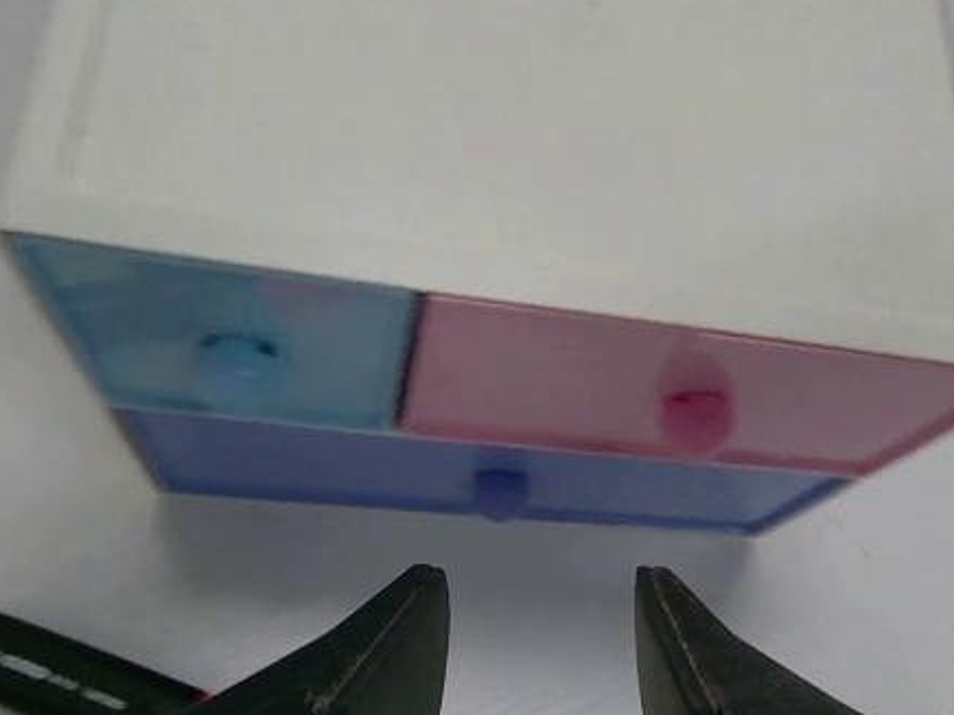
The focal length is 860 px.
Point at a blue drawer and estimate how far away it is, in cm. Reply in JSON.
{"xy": [169, 333], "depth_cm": 18.5}
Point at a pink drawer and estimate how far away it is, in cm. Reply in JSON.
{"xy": [502, 372], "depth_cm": 20.1}
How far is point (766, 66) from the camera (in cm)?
21.8
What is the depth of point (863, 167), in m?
0.215
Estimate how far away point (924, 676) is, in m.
0.353
